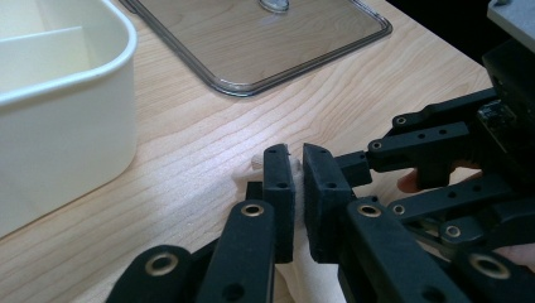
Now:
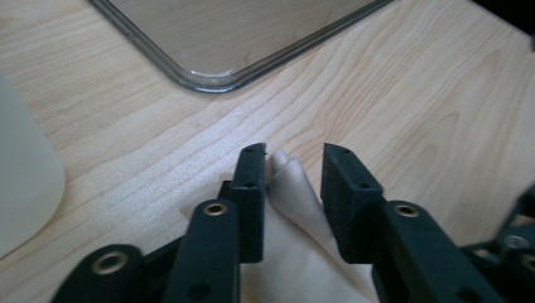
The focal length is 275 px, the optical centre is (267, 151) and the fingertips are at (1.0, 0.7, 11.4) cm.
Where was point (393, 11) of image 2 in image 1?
[381, 46]
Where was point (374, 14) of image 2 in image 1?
[365, 47]
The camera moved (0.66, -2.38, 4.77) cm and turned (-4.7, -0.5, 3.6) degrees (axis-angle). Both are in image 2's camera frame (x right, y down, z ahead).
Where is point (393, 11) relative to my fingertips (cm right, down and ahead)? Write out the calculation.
Match in image 1: (381, 46)
Lens distortion: small
With the camera's turn undone = (381, 46) rotated by (4.7, 0.5, -3.6) degrees = (380, 11)
Disparity in x = 380 - 393 = -13 px
Pixels from centre = 380 - 267 = 113 px
Depth = (focal length × move right - pixels from centre × move ahead) / disparity = (275 × 0.66 - 113 × 4.77) / (-13) = (181.5 - 539.01) / (-13) = -357.51 / (-13) = 27.5 cm
Right of the camera ≈ 12.7 cm
Down from the camera ≈ -14.2 cm
From the fingertips = (right, down, depth) - fingertips = (12.7, -14.2, 27.5) - (1.0, 0.7, 11.4) = (11.7, -14.9, 16.1) cm
If I closed now, would that point be between the fingertips? no
